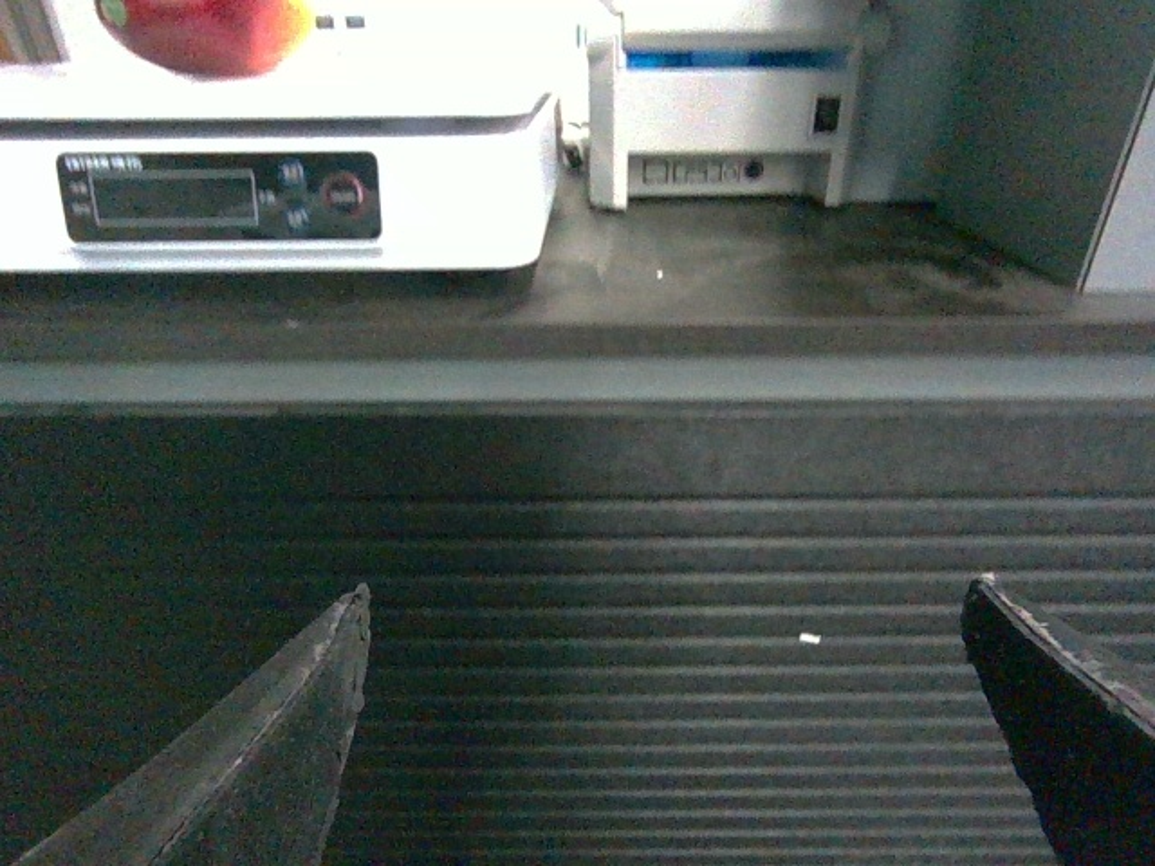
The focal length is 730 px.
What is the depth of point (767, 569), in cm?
36.0
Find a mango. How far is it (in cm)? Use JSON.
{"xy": [204, 33], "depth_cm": 31.8}
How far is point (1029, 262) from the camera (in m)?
0.37
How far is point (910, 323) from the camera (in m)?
0.31
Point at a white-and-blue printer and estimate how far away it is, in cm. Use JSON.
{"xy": [722, 118], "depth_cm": 44.7}
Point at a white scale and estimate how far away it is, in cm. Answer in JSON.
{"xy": [453, 147], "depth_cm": 29.4}
